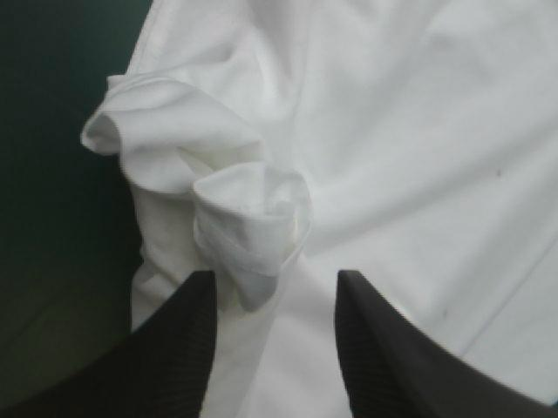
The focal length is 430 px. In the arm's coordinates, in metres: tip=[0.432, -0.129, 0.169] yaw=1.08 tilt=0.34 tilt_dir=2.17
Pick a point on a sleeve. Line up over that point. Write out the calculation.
Sleeve: at (253, 209)
Where the gripper would land: (272, 284)
Error right in the image ≈ -0.005 m
Error up in the image ≈ 0.024 m
Image right, in the arm's axes = (cos(yaw), sin(yaw)) = (cos(1.08), sin(1.08)) = (0.471, 0.882)
Image up, in the arm's axes = (-sin(yaw), cos(yaw)) = (-0.882, 0.471)
Move = error right × image right + error up × image up = -0.005 × (0.471, 0.882) + 0.024 × (-0.882, 0.471) = (-0.024, 0.007) m
New position = tip + move = (0.432, -0.129) + (-0.024, 0.007) = (0.408, -0.122) m
Distance to move = √((-0.024)² + 0.007²) = 0.025 m
Lined up before the move (within 0.02 m)? 0.025 ≥ 0.02, so no
